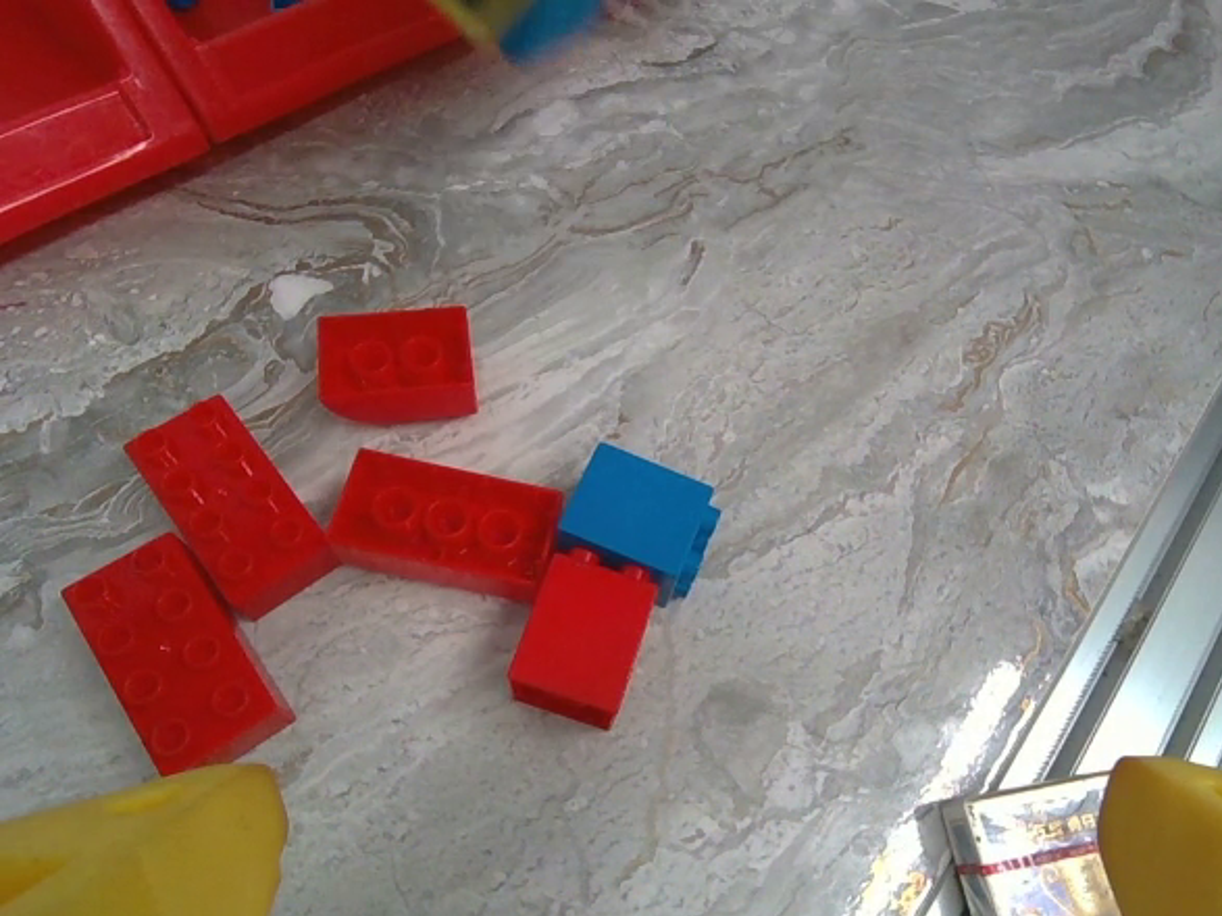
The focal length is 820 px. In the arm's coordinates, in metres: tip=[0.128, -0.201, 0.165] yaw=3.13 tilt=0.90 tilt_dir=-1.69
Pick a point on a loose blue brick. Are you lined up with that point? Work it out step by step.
Loose blue brick: pixel (635, 511)
Going straight down, the gripper lands at: (615, 856)
Error right in the picture ≈ 0.001 m
Error up in the picture ≈ 0.093 m
Picture right, in the arm's axes = (cos(yaw), sin(yaw)) = (cos(3.13), sin(3.13)) = (-1.000, 0.012)
Picture up, in the arm's axes = (-sin(yaw), cos(yaw)) = (-0.012, -1.000)
Move = error right * picture right + error up * picture up = 0.001 * (-1.000, 0.012) + 0.093 * (-0.012, -1.000) = (-0.002, -0.093) m
Target = tip + move = (0.128, -0.201) + (-0.002, -0.093) = (0.126, -0.294) m
Distance to move = sqrt((-0.002)^2 + (-0.093)^2) = 0.093 m
Lined up (within 0.02 m)? 0.093 >= 0.02, so no
